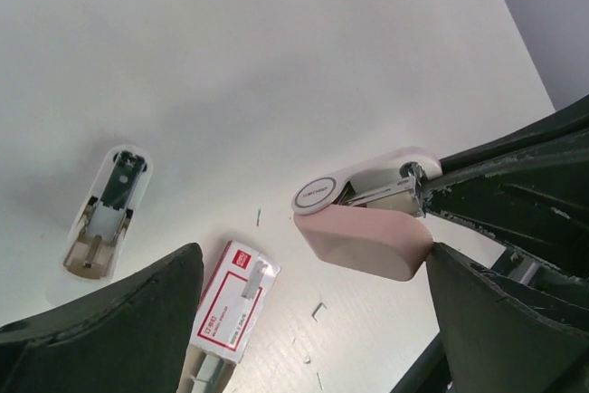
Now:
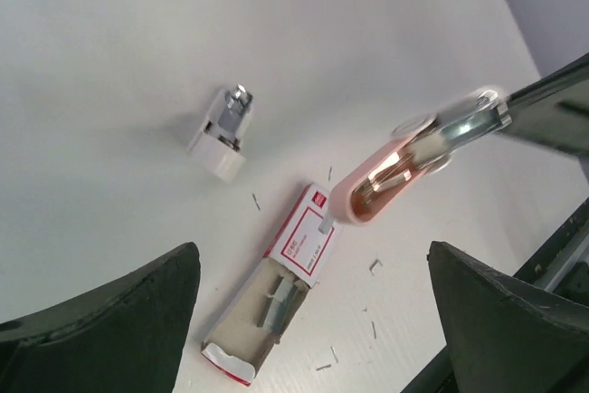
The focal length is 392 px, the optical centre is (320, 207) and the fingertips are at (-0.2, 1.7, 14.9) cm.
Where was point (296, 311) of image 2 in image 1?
[224, 387]
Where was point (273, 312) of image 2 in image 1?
out of view
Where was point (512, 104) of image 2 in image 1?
[441, 182]
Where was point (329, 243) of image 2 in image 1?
[257, 307]
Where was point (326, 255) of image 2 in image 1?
[253, 322]
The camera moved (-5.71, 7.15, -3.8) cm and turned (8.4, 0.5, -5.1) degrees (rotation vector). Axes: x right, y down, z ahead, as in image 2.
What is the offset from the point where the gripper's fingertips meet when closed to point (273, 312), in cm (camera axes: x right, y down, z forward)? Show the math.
Same point in image 1: out of view, so can't triangulate
Depth ~ 25.4 cm
Right of the camera = (x - centre x) * depth / focal length = (273 - 320) * 25.4 / 392 = -3.0 cm
Down from the camera = (y - centre y) * depth / focal length = (312 - 207) * 25.4 / 392 = 6.8 cm
Offset = (right, down, depth) - fingertips = (-3.0, 6.8, 25.4) - (-0.2, 1.7, 14.9) = (-2.8, 5.1, 10.5) cm
Between the fingers? no
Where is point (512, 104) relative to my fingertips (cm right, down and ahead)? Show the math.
Same point in image 1: (441, 182)
Lens distortion: small
Without the rotation = (441, 182) rotated by (-8.4, -0.5, 5.1) degrees = (437, 250)
Shift in y = 250 - 104 = 146 px
Pixels from centre = 250 - 207 = 43 px
Depth = (focal length * move down - pixels from centre * move ahead) / shift = (392 * 7.15 - 43 * (-3.8)) / 146 = (2802.8 - (-163.4)) / 146 = 2966.2 / 146 = 20.3 cm
Right of the camera ~ 10.1 cm
Down from the camera ~ -5.4 cm
Offset = (right, down, depth) - fingertips = (10.1, -5.4, 20.3) - (-0.2, 1.7, 14.9) = (10.3, -7.1, 5.4) cm
Between the fingers? no
